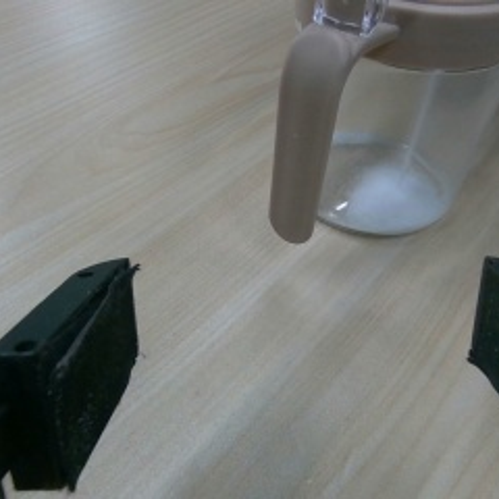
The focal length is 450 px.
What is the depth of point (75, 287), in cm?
8.2
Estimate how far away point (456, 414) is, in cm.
14.4
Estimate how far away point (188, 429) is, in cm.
14.0
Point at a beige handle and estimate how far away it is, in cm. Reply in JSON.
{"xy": [327, 50], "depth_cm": 11.6}
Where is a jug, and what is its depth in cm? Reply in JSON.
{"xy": [421, 55], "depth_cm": 12.8}
